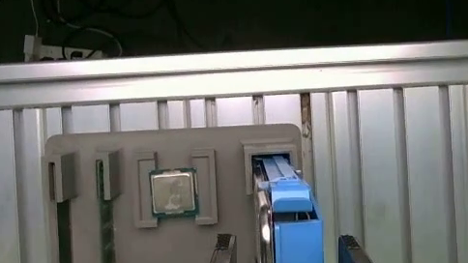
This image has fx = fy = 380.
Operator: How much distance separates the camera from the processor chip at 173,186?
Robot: About 29.8 cm
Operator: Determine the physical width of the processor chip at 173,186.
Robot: About 3.5 cm
